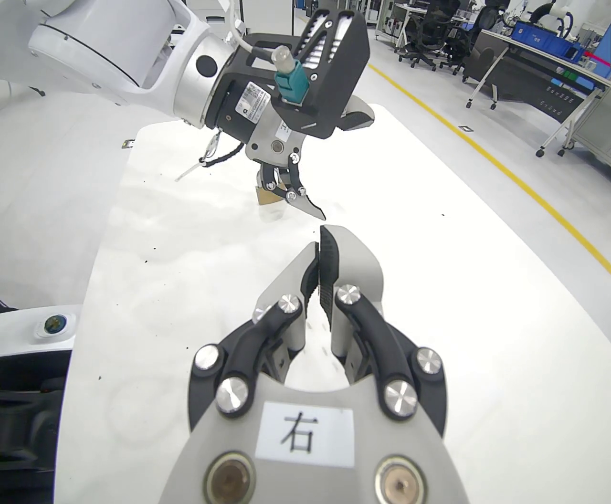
What is the distance between the camera and the spot at pixel column 159, row 318 in inches? Tell me briefly.
Around 9.6 in.
the spot at pixel column 512, row 434 vs the spot at pixel column 443, row 190, which is further away
Answer in a sentence.
The spot at pixel column 443, row 190 is the more distant one.
I'd like the distance from the camera to the spot at pixel column 381, row 224. (Unit: inches) Tell me briefly.
13.4 in.
